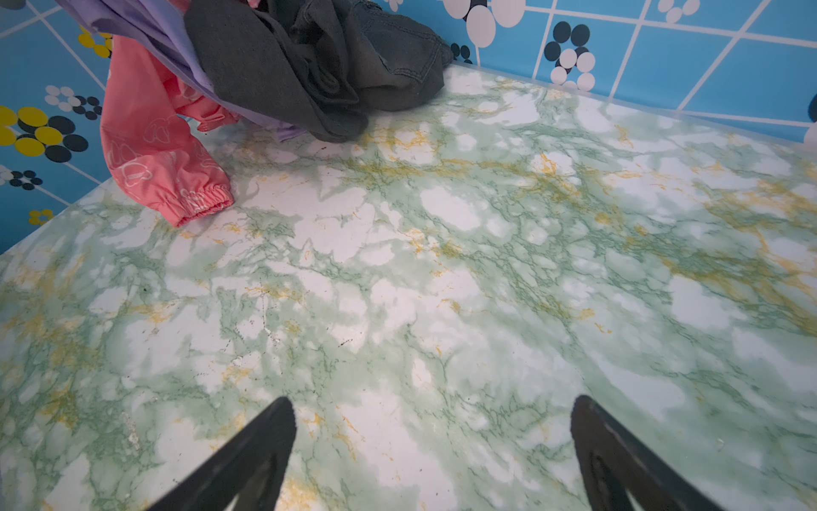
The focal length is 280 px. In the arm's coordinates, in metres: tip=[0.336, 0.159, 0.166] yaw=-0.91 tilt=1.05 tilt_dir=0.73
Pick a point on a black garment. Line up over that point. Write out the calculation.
Black garment: pixel (313, 61)
Where the gripper would land: (452, 431)
Gap right in the picture ≈ -0.152 m
Gap up in the picture ≈ 0.374 m
Picture right, in the arm's axes = (cos(yaw), sin(yaw)) = (cos(-0.91), sin(-0.91)) = (0.614, -0.790)
Picture up, in the arm's axes = (-sin(yaw), cos(yaw)) = (0.790, 0.614)
Move = gap right × picture right + gap up × picture up = -0.152 × (0.614, -0.790) + 0.374 × (0.790, 0.614) = (0.202, 0.350) m
New position = tip + move = (0.336, 0.159) + (0.202, 0.350) = (0.538, 0.509) m
Length of the move = √(0.202² + 0.350²) = 0.404 m
Lined up before moving (within 0.02 m)? 0.404 ≥ 0.02, so no
